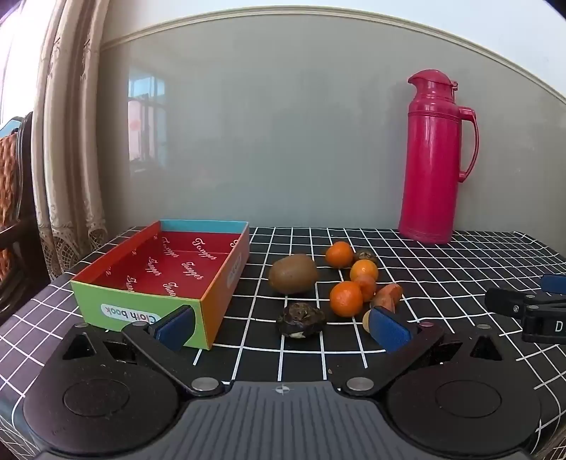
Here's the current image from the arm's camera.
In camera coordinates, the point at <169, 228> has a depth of 17.7 in.
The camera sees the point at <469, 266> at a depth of 16.1 in.
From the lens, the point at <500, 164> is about 21.9 in away.
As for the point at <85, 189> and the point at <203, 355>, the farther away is the point at <85, 189>.
